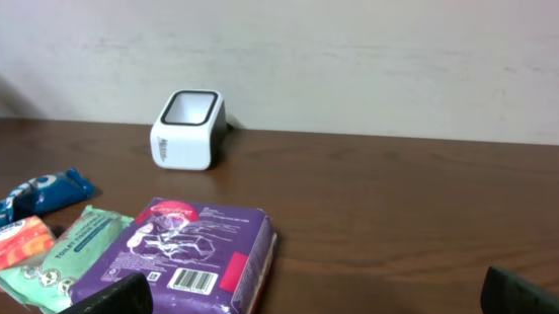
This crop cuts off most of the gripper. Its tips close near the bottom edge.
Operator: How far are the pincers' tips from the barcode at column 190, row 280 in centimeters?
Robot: 16.9cm.
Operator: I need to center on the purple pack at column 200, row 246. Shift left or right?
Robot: Left.
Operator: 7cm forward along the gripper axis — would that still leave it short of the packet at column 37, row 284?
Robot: Yes.
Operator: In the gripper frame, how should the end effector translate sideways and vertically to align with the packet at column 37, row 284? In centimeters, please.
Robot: Left 21.3cm, down 10.7cm.
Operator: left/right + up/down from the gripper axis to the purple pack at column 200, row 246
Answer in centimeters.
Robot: Left 9.0cm, down 8.6cm.
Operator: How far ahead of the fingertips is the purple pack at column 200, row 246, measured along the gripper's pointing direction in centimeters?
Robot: 14.4cm.
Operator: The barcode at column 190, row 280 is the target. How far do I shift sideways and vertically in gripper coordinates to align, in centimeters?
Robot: Left 8.7cm, down 9.1cm.
